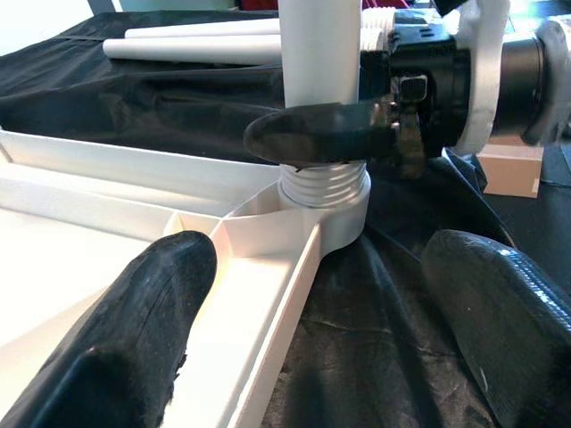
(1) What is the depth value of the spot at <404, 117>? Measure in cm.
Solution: Looks like 16.1 centimetres.
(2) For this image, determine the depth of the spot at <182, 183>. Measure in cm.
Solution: 25.5 centimetres from the camera.
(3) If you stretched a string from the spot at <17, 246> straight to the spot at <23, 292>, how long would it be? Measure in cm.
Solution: Roughly 4.4 centimetres in a straight line.
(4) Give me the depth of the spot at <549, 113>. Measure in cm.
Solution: The camera is 16.3 centimetres from the spot at <549, 113>.
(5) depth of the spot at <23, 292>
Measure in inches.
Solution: I'd estimate 8.4 inches.
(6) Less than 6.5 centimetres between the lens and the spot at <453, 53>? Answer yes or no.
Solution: No
